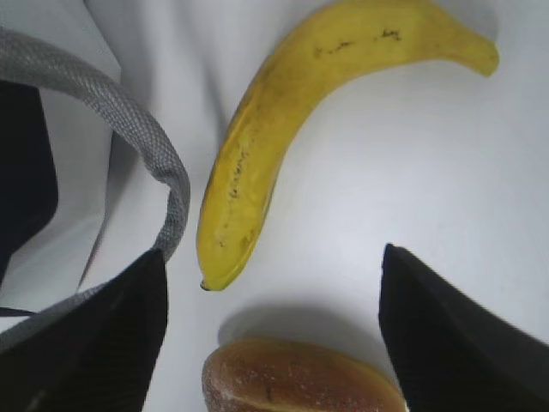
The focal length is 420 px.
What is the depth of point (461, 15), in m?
0.206
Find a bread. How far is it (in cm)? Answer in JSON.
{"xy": [301, 378], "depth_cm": 22.5}
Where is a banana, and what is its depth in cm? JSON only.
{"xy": [283, 130], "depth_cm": 20.8}
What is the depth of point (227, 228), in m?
0.226
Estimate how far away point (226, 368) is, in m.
0.239
